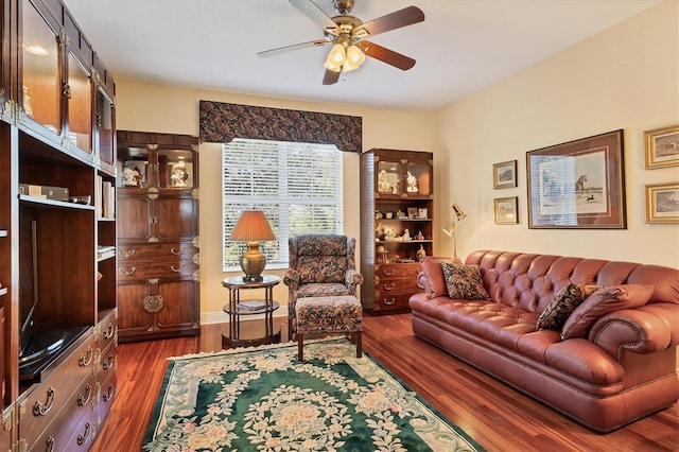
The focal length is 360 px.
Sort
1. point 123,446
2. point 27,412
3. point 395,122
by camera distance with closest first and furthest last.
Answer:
point 27,412 → point 123,446 → point 395,122

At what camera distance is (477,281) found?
3.58 m

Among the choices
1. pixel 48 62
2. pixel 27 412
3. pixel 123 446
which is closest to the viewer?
pixel 27 412

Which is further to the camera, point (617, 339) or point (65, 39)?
point (617, 339)

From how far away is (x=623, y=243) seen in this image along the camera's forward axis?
2.97 meters

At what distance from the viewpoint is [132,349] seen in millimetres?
3525

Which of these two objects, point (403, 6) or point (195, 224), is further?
point (195, 224)

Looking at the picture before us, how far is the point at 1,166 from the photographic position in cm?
124

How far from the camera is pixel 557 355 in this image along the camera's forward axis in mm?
2203

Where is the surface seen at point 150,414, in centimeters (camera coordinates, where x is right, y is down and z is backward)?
(-121, 121, -231)

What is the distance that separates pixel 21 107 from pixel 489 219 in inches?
170

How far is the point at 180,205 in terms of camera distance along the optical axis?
3.94 meters

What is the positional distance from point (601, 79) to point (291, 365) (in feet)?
11.9

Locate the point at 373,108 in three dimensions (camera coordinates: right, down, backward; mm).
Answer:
(491, -1670, -5141)

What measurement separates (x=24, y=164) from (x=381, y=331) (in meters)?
3.37

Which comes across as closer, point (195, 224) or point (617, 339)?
point (617, 339)

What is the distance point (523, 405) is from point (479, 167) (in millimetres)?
2981

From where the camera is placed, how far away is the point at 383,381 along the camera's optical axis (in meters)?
2.73

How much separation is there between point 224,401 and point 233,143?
10.3 feet

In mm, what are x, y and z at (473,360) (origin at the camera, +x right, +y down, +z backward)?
(1088, 1088, -2926)

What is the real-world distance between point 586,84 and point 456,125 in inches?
71.6

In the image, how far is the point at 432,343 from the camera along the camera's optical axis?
11.5ft

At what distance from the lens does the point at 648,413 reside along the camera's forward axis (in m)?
2.20
